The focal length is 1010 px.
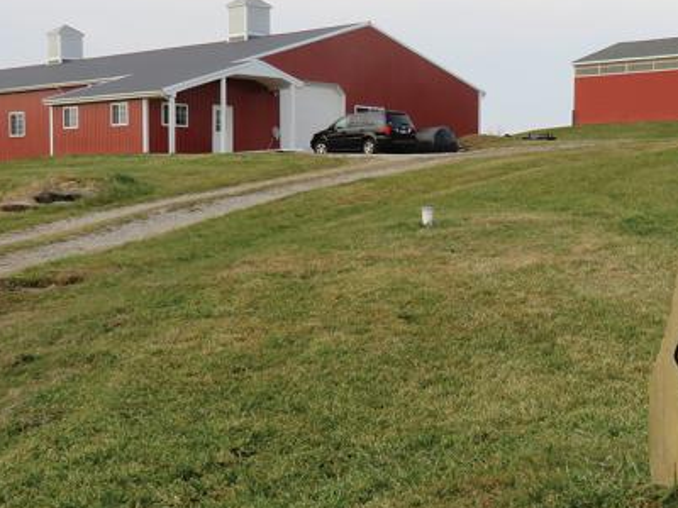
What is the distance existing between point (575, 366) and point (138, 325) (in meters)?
4.48

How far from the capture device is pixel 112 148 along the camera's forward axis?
37.6 meters

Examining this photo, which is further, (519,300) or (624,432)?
(519,300)

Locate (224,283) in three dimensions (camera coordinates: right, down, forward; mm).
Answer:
(-1276, 342, 11765)

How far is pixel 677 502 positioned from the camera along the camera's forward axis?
4222mm

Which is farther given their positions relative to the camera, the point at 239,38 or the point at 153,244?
the point at 239,38

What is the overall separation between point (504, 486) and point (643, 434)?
115cm

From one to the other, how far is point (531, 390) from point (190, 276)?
6.63 meters

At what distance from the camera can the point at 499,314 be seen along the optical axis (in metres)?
9.22

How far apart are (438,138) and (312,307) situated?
957 inches

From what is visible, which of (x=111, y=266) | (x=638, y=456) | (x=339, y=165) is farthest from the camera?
(x=339, y=165)

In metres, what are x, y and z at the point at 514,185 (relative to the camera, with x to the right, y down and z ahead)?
(3.38, -1.33, 19.23)

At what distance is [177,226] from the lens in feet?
62.4

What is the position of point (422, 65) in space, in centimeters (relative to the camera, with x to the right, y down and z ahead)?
(359, -803, 4305)

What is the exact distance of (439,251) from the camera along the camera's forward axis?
41.5 ft

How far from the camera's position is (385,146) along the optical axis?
33.2m

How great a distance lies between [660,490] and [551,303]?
5.23 m

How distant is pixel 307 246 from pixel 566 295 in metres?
5.09

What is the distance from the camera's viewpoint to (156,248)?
53.3ft

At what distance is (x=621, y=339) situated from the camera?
8.18 m

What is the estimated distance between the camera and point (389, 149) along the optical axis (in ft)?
109

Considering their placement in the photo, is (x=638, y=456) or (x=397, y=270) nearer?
(x=638, y=456)

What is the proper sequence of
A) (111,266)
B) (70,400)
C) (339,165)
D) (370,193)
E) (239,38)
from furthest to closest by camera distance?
(239,38), (339,165), (370,193), (111,266), (70,400)
